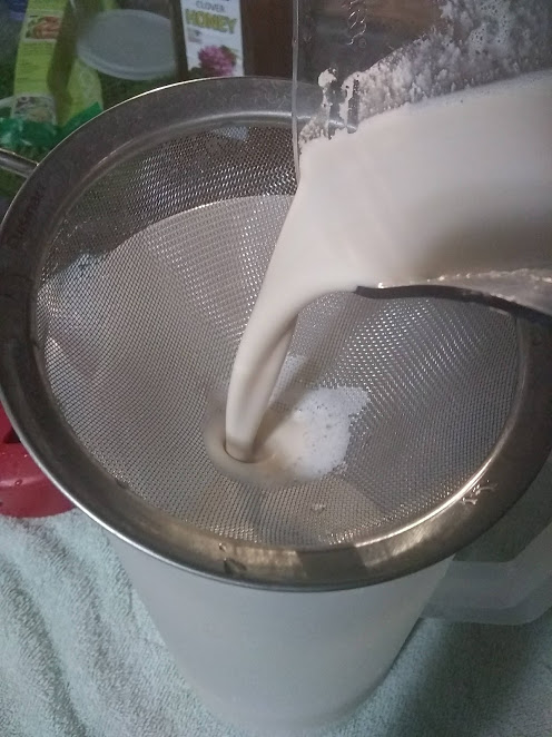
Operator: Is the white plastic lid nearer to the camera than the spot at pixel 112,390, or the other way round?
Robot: the spot at pixel 112,390
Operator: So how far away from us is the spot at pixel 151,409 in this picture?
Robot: 104.2 centimetres
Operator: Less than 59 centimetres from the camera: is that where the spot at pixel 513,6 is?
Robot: no
